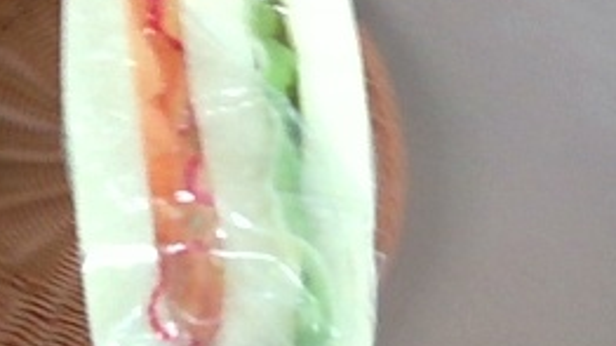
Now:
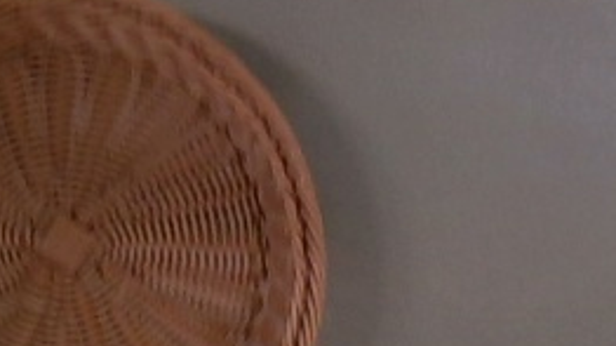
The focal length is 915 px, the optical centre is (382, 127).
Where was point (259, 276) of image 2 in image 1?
hidden
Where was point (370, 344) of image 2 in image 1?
[425, 273]
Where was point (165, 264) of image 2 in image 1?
hidden
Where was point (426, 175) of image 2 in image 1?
[494, 113]
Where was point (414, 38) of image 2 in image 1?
out of view
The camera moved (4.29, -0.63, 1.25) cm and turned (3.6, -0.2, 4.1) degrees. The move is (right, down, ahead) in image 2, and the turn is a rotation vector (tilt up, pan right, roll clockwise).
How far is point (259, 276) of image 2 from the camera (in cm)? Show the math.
In image 1: hidden, so can't triangulate
Estimated depth ≈ 50.9 cm
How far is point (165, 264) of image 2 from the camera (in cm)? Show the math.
In image 1: hidden, so can't triangulate
Estimated depth ≈ 51.3 cm
